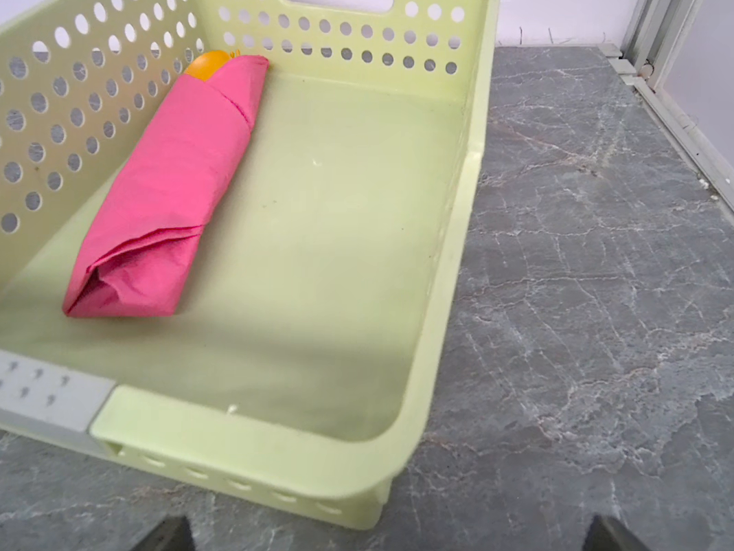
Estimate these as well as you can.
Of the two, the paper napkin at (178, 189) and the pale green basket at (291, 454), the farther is the paper napkin.
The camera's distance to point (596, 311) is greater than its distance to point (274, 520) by 5.2 centimeters.
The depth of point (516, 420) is 18.1 centimeters.
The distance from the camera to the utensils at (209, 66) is 30.5 centimeters.
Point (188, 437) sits 9.3 centimeters from the camera.
